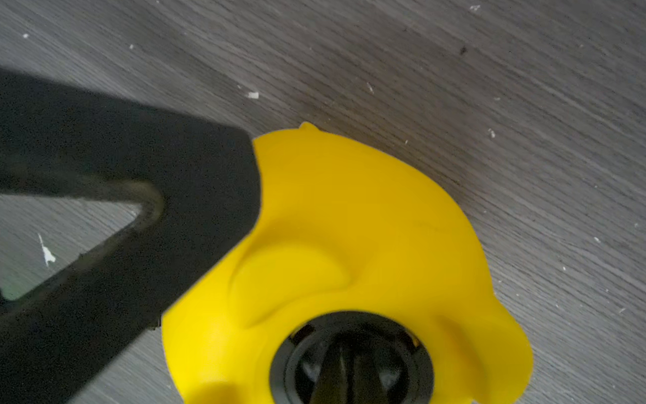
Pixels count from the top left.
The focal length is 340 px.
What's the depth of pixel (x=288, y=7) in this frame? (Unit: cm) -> Maybe 15.8 cm.
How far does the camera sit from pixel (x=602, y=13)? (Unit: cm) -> Approximately 12.1 cm.
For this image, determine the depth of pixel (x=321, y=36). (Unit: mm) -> 158 mm, roughly.
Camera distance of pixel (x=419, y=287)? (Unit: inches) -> The camera is 3.6 in from pixel (x=419, y=287).
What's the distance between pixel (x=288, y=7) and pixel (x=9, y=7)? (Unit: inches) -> That's roughly 6.5 in.
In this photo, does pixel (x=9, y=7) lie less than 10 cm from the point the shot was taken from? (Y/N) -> N
